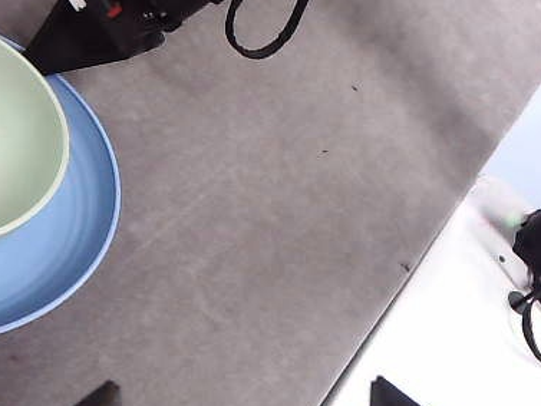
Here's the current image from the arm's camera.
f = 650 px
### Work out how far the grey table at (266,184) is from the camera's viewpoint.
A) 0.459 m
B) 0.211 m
A)

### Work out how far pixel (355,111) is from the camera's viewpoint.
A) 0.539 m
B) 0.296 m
A)

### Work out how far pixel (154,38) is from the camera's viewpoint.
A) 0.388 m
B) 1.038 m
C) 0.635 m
A)

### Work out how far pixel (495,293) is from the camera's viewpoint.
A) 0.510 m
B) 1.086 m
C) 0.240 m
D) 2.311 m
A)

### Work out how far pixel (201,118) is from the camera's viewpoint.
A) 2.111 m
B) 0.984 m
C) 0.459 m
C)

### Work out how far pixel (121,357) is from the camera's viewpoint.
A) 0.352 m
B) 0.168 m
A)

